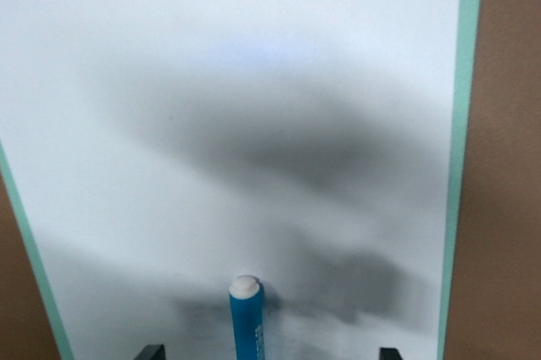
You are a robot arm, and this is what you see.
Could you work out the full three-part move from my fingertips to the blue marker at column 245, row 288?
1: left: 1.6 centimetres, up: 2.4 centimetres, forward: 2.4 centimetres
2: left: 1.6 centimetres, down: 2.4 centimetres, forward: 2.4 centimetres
1

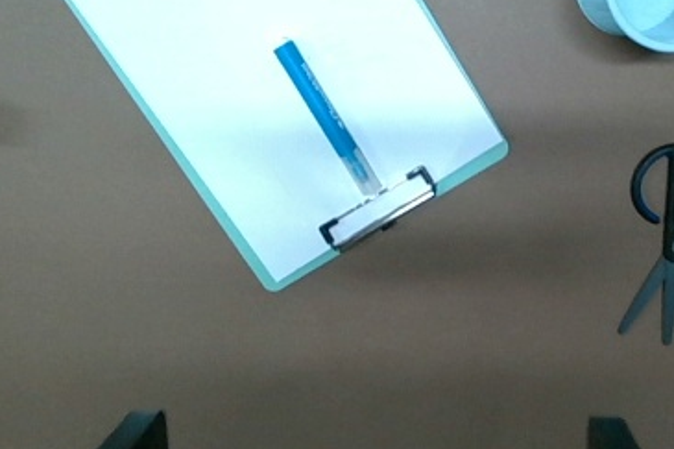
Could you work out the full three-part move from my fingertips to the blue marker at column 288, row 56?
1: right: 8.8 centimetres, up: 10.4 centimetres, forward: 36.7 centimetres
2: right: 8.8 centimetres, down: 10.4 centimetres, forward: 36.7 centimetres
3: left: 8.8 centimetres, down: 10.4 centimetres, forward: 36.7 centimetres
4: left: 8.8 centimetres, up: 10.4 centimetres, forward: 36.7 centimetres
4

